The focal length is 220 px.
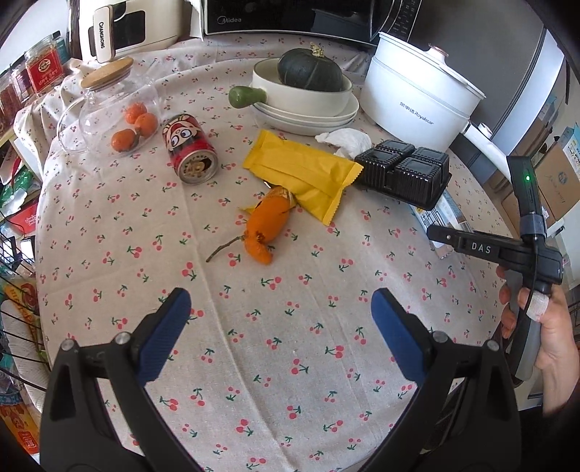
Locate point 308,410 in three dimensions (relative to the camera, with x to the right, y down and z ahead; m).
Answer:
(0.024, 0.154, 0.142)

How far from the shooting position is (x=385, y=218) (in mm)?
245

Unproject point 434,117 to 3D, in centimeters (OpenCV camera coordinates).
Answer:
(25.1, -18.1, 26.3)

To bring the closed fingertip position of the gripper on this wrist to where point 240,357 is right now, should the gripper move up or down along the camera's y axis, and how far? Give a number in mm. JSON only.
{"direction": "down", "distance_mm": 72}

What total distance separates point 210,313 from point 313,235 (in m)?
0.127

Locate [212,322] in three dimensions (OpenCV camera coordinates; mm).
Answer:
(-58, 80, 172)

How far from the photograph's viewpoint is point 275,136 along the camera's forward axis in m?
0.251

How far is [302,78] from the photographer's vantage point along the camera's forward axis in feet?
0.826

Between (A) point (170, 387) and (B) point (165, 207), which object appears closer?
(A) point (170, 387)

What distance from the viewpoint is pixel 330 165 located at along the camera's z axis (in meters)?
0.224

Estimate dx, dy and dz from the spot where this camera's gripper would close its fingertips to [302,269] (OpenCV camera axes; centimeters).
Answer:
(2.1, 0.4, 7.7)

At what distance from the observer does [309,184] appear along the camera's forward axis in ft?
0.738

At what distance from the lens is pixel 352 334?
0.590ft

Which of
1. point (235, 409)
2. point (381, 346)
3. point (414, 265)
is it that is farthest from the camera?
point (414, 265)

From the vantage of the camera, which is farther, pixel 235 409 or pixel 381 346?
pixel 381 346

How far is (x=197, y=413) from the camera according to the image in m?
0.129

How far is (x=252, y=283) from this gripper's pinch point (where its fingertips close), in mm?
71

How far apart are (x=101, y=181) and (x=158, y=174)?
95 millimetres

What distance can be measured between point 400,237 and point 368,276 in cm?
6.6

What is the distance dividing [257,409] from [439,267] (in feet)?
0.815

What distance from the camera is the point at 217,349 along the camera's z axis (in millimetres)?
162

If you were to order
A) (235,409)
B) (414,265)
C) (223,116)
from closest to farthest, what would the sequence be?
(235,409)
(414,265)
(223,116)

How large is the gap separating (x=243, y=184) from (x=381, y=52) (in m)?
0.332

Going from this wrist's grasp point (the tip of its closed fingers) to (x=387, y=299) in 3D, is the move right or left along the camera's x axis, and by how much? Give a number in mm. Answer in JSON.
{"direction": "right", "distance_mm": 52}

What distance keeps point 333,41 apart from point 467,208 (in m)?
0.438

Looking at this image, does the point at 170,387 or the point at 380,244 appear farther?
the point at 380,244

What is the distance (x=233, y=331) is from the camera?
0.172 metres
